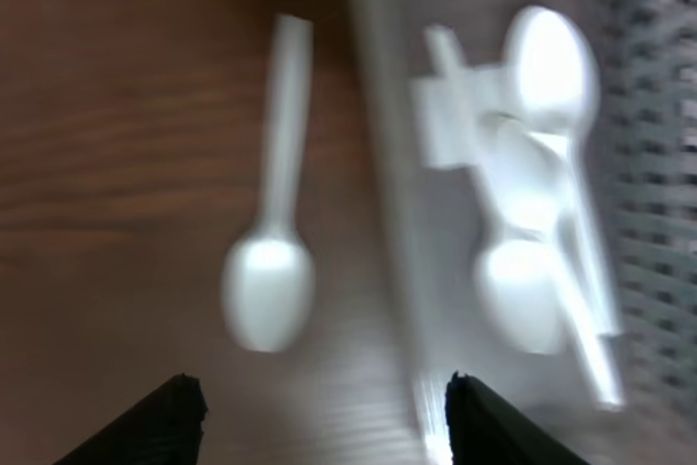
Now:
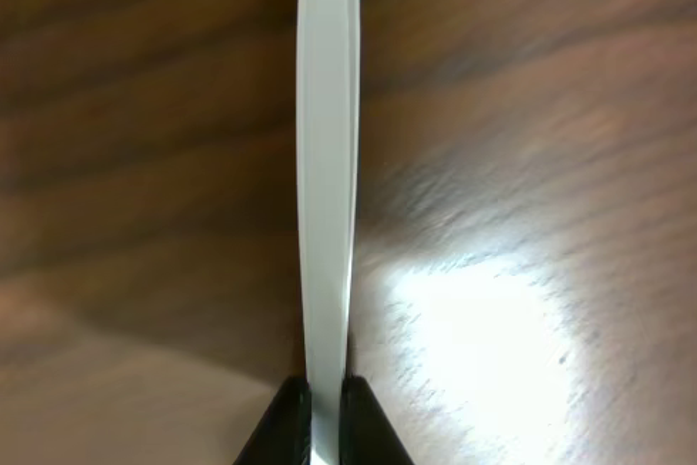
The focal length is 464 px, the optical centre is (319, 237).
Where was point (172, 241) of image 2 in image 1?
[205, 188]
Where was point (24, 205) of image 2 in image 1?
[156, 167]
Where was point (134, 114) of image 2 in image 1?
[203, 141]
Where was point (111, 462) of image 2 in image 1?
[151, 292]
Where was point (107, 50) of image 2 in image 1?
[200, 121]
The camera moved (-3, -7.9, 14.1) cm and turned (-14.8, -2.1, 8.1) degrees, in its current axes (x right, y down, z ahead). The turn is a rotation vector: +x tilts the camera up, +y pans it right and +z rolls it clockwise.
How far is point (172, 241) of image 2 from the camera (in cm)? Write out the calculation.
Match in image 1: (205, 188)
Lens distortion: small
Without the rotation = (205, 188) rotated by (14.8, 2.1, -8.1) degrees = (202, 79)
Parallax in y = 79 - 241 = -162 px
Pixels from centre = 79 - 237 = -158 px
Depth = (focal length · move down - pixels from centre · move ahead) / parallax = (464 · (-7.9) - (-158) · 14.1) / (-162) = (-3665.6 - (-2227.8)) / (-162) = -1437.8 / (-162) = 8.9 cm
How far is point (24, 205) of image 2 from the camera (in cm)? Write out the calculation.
Match in image 1: (156, 167)
Lens distortion: small
Without the rotation = (156, 167) rotated by (14.8, 2.1, -8.1) degrees = (147, 64)
Parallax in y = 64 - 205 = -141 px
Pixels from centre = 64 - 237 = -173 px
Depth = (focal length · move down - pixels from centre · move ahead) / parallax = (464 · (-7.9) - (-173) · 14.1) / (-141) = (-3665.6 - (-2439.3)) / (-141) = -1226.3 / (-141) = 8.7 cm
